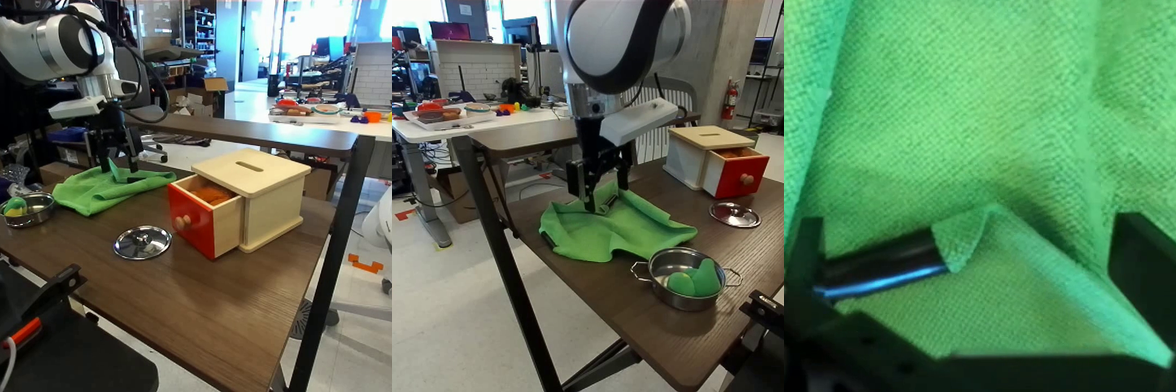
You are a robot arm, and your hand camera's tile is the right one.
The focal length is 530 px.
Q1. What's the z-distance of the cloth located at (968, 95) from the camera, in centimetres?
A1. Maybe 17.1 cm.

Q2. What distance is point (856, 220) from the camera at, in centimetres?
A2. 17.9 cm.

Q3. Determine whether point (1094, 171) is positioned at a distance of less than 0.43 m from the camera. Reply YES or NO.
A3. YES.

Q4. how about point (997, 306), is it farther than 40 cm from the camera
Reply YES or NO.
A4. NO.

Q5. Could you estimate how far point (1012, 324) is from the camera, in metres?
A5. Roughly 0.184 m from the viewpoint.

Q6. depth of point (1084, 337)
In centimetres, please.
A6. Approximately 18.2 cm.

